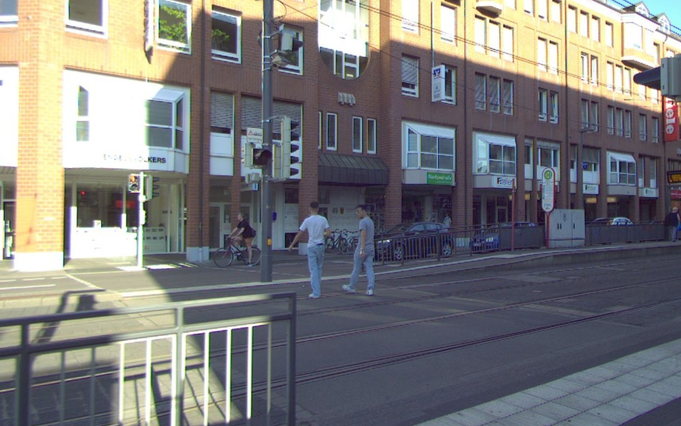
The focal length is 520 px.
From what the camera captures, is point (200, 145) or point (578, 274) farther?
point (200, 145)

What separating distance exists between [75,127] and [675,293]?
22.9 m

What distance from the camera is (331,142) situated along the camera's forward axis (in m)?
26.2

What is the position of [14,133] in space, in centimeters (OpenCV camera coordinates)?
(-1057, -253, 1867)

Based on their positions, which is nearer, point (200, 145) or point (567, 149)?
point (200, 145)

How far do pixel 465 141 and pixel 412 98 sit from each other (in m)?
4.41

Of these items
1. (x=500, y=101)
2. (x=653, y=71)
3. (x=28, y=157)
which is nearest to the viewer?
(x=653, y=71)

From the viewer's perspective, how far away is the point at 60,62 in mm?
18932

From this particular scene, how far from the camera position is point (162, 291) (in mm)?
10529

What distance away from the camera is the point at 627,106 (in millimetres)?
39268

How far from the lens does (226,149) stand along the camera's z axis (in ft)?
73.1

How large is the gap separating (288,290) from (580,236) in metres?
13.6

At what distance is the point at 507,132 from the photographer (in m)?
31.6

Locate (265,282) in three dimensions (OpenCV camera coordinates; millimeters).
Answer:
(-1561, 1423, 11456)

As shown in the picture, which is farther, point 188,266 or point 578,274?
point 188,266

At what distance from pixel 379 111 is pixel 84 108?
1321 cm

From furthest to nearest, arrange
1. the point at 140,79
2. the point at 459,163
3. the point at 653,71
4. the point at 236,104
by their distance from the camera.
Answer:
1. the point at 459,163
2. the point at 236,104
3. the point at 140,79
4. the point at 653,71

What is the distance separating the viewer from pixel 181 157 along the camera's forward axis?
2124cm

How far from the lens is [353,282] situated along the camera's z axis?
10377mm

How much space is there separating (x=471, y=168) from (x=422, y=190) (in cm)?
325

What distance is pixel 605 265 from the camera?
14.3 m

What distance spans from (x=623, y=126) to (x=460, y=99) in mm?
18818

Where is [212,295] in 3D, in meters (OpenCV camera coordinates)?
(-2.35, 1.47, 10.23)
